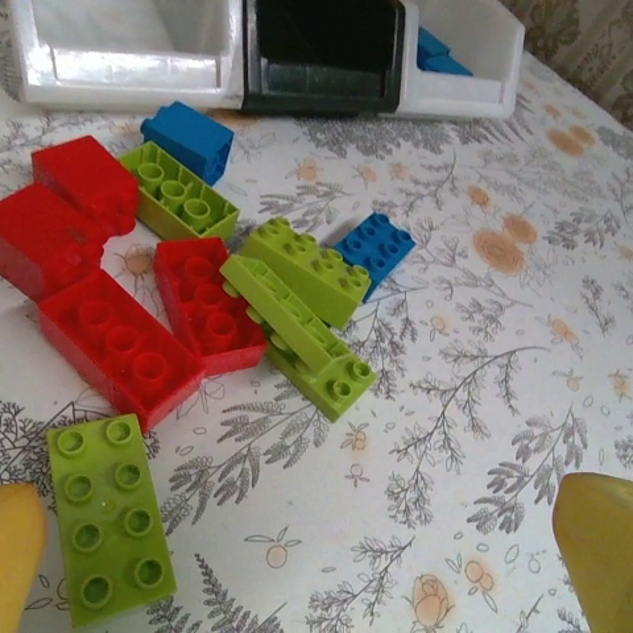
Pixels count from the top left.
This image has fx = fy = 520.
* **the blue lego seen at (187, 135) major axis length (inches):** 1.8
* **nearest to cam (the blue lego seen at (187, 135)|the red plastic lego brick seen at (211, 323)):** red plastic lego brick
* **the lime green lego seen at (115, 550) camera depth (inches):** 6.4
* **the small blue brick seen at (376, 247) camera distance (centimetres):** 28.7
